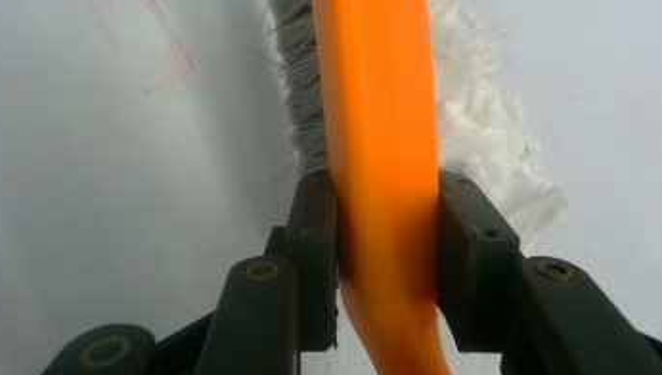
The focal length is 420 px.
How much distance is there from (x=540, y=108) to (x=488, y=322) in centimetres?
16.1

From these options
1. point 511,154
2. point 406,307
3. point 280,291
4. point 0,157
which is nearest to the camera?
point 280,291

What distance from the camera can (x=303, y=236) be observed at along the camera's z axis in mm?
76

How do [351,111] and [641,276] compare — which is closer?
[351,111]

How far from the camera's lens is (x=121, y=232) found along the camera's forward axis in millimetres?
169

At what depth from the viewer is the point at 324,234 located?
0.251 feet

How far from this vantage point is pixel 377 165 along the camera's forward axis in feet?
0.28

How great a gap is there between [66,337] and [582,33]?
0.28 metres

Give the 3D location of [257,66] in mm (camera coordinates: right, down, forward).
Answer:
(-32, -54, 184)

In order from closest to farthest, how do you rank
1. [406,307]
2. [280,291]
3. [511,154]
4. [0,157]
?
[280,291] < [406,307] < [0,157] < [511,154]

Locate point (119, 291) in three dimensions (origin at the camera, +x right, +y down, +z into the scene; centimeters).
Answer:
(-8.3, 4.1, 16.8)

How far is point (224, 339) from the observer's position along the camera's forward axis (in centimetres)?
5.6

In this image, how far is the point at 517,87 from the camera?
203mm

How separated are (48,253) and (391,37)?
6.18 inches

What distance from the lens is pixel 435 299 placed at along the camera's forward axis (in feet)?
0.30

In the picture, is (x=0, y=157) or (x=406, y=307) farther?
(x=0, y=157)

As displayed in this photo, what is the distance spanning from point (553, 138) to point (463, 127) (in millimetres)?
50

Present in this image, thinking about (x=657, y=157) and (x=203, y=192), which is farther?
(x=657, y=157)

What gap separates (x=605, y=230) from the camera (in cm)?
20.4

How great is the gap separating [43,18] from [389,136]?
0.17 metres

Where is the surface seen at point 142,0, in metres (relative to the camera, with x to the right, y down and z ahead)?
(-0.081, -0.080, 0.179)

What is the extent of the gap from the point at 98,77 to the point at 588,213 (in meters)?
0.23

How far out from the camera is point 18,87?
168mm
